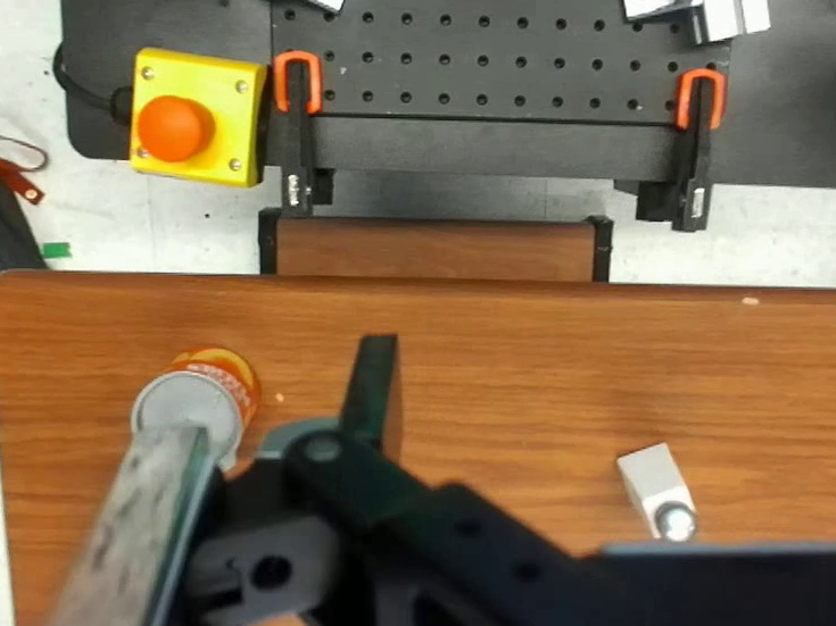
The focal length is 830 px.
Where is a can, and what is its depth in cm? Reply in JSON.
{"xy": [200, 393], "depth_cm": 49.7}
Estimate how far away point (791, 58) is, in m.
0.551
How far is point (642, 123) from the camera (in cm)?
55.5
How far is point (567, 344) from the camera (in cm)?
56.4
